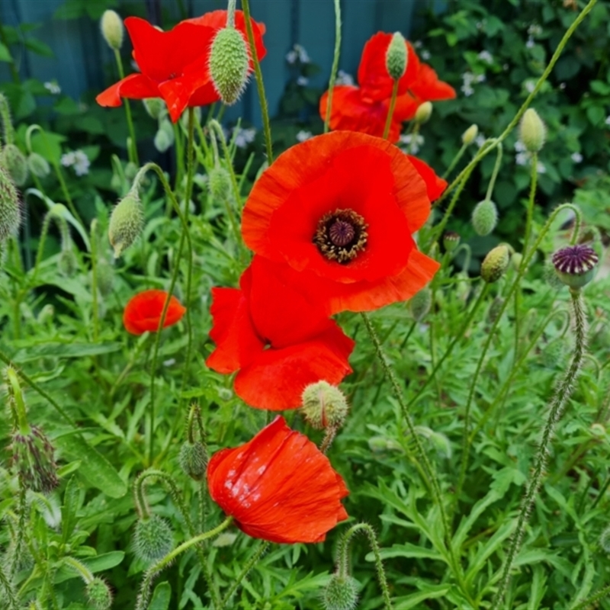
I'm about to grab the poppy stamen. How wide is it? 0.019m.
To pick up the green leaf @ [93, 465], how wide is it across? 0.011m.
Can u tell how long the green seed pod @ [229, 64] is 0.025m.
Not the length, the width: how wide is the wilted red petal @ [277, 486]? 0.045m.
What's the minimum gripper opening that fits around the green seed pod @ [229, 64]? 0.013m.
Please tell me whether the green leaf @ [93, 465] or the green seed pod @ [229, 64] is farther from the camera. The green leaf.
